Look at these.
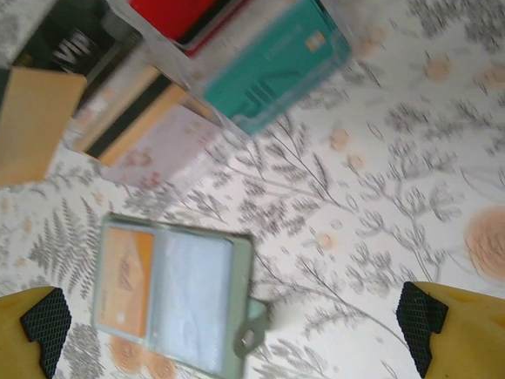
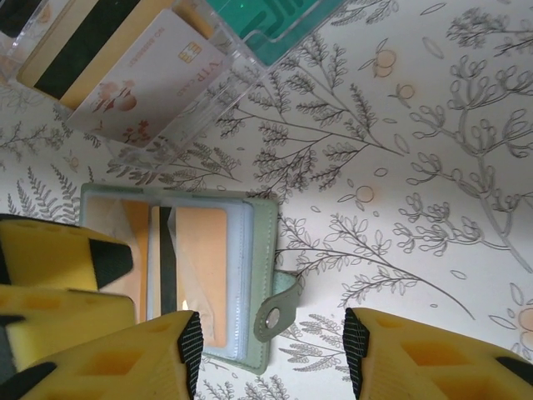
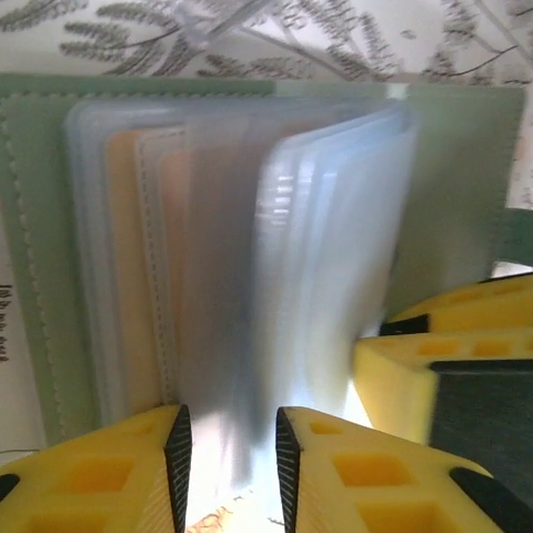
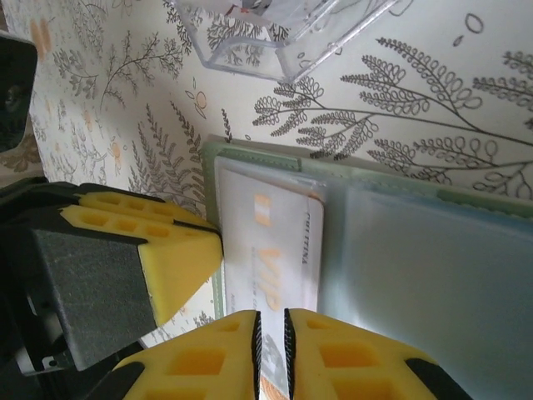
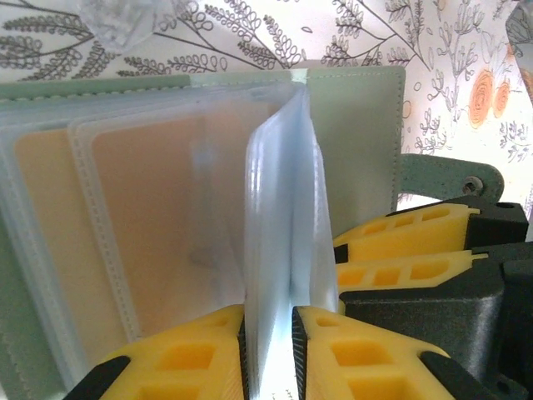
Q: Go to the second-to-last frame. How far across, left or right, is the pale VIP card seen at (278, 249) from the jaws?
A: right: 0.1 in
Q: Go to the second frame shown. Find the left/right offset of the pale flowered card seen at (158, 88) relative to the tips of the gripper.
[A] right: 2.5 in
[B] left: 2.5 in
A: B
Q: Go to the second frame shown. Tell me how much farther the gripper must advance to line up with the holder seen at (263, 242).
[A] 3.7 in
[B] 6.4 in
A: A
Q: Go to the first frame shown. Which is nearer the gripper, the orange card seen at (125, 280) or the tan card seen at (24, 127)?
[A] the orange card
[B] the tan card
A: B
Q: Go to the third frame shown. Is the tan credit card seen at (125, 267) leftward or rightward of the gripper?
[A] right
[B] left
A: B
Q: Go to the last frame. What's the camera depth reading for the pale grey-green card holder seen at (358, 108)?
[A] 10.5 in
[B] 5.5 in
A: B
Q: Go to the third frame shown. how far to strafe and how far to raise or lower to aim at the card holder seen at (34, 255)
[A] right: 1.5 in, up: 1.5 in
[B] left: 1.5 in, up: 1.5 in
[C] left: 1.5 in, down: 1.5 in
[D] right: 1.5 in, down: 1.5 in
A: B
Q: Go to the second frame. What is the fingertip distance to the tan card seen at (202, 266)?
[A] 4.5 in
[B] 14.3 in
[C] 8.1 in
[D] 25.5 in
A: A
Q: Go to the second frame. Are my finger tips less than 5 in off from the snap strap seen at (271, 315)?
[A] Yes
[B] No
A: A
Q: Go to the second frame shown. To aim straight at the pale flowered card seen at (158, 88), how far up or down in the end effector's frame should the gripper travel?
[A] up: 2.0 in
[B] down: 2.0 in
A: A
